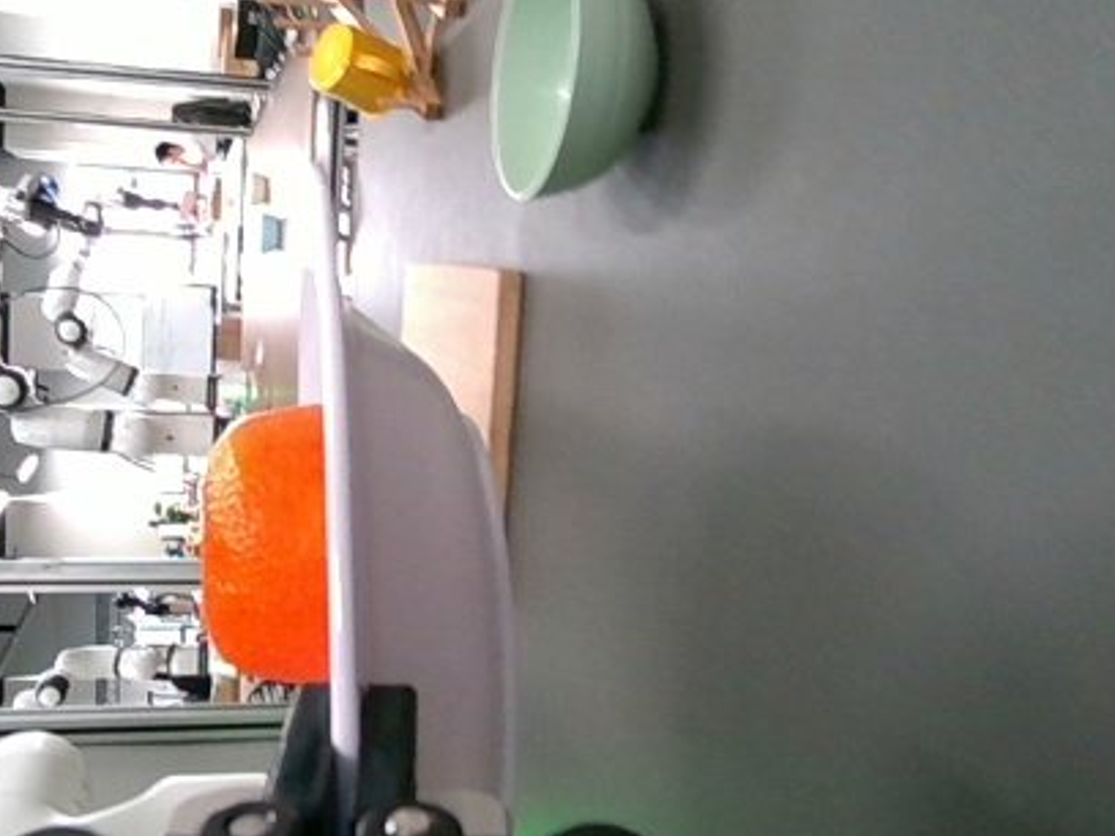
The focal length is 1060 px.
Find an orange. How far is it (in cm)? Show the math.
Pixel: (266, 575)
Edge pixels: (265, 413), (265, 676)
Size in the image = 676 - 413 = 263 px
Actual size ~ 5.5 cm
Distance = focal length * actual size / size in the image = 1060 * 5.5 / 263 = 22.2 cm
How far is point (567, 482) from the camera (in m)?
0.626
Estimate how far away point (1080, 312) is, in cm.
26.8
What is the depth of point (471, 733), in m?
0.170
